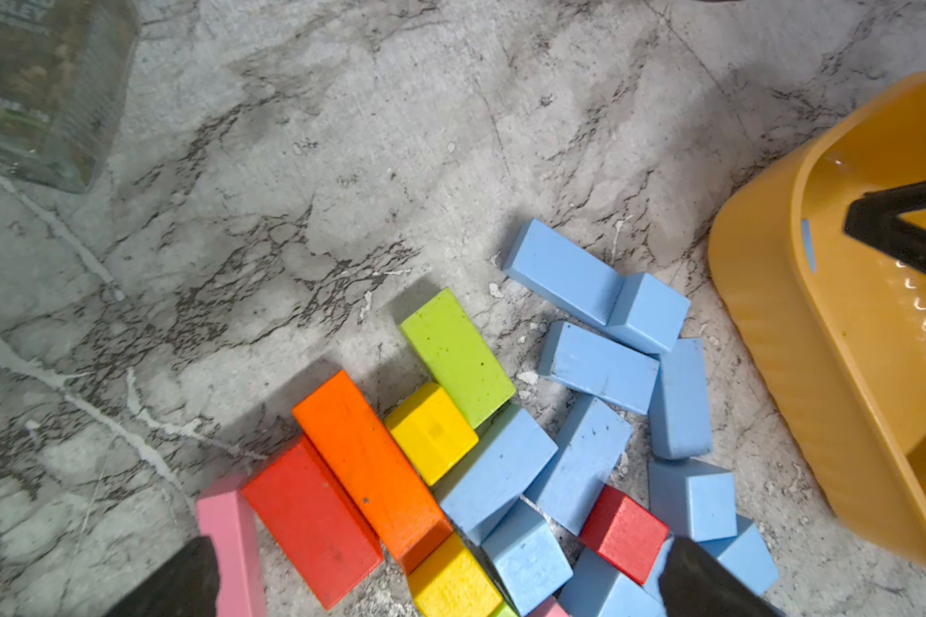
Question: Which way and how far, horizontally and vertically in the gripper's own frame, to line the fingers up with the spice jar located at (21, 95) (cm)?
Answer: left 14.2, up 7.8

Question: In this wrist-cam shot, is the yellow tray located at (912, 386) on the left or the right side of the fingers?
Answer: right

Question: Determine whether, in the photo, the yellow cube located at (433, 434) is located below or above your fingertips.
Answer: above

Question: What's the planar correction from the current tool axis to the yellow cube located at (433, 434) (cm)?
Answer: right 0.1, down 4.6

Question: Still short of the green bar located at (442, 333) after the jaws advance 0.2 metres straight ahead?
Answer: no

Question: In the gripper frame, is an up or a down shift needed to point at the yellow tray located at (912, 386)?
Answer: down

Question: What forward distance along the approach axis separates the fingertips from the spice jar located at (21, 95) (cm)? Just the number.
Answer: 10.8

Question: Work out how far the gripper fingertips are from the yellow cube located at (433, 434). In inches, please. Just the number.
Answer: 3.9

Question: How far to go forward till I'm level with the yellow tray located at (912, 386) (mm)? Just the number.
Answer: 176

